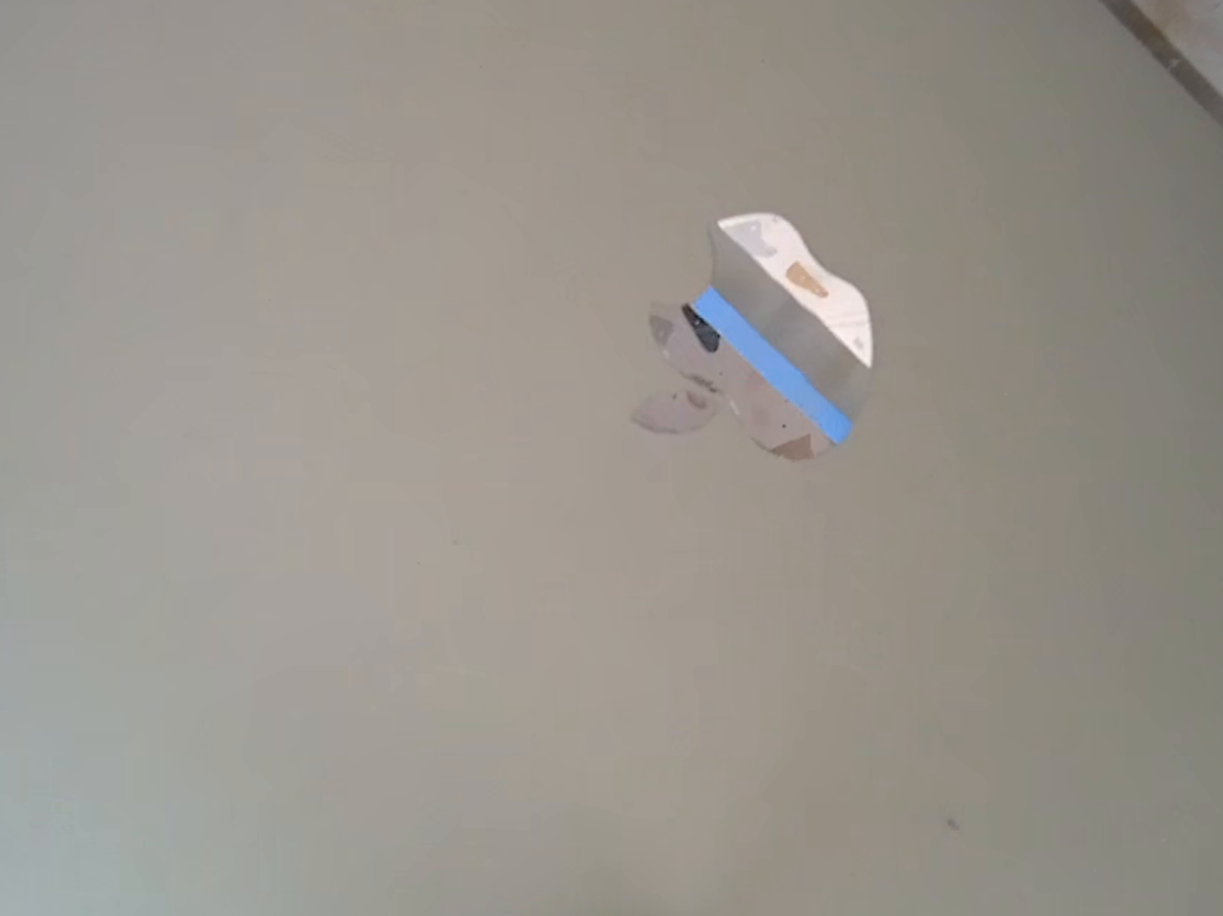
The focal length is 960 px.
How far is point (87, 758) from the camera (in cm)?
8.3
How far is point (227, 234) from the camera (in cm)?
9.5
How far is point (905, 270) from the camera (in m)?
0.130
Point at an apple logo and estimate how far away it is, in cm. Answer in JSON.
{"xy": [765, 348], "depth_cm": 11.8}
